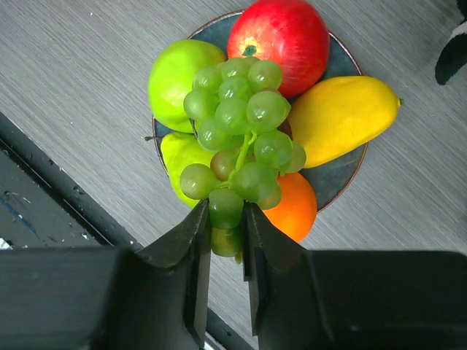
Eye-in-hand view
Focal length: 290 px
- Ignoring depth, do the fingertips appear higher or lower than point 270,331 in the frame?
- Higher
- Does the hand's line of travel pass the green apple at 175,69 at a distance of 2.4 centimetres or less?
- Nope
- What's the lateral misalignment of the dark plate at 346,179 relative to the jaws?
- Right: 11.0 centimetres
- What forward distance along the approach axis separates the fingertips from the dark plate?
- 9.1 centimetres
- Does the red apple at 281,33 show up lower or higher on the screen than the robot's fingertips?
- Higher
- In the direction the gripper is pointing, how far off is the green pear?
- 9.3 centimetres
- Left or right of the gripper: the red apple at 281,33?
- Right
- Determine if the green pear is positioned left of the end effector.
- Yep
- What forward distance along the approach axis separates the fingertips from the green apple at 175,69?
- 12.4 centimetres
